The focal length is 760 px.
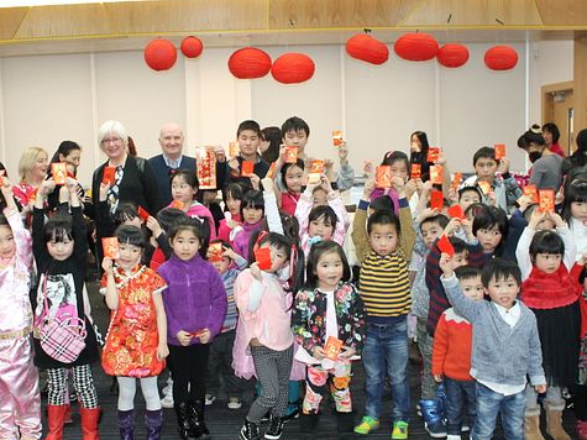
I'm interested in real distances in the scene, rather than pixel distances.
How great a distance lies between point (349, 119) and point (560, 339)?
20.7 ft

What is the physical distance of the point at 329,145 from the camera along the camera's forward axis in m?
9.63

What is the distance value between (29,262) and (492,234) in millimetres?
2270

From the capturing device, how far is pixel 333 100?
9.57 meters

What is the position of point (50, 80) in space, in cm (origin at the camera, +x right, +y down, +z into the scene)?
(-309, -177, 946)

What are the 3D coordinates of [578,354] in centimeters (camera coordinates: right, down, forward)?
(131, 62, 363)

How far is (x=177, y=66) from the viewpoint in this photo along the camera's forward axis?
9.33 metres

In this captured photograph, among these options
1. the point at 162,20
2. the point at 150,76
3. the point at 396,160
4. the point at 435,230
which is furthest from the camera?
the point at 150,76

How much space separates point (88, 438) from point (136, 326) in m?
0.65

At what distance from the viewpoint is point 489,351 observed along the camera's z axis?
324 centimetres

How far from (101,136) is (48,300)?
46.5 inches

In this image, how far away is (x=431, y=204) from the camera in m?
4.06

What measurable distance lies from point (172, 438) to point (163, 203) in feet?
4.85

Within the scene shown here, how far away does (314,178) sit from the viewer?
4.06m

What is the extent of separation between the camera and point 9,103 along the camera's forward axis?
943 cm

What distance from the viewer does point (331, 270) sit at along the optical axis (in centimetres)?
340

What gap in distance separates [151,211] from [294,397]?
1344mm

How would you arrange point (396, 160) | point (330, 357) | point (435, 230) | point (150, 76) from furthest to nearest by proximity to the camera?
point (150, 76) > point (396, 160) > point (435, 230) > point (330, 357)

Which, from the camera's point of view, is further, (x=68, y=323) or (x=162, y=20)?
(x=162, y=20)

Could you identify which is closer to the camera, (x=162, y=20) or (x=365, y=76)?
(x=162, y=20)

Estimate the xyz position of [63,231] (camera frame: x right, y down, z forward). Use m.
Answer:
(-1.05, 0.05, 3.41)

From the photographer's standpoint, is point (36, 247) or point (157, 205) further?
point (157, 205)

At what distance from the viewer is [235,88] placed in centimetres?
925
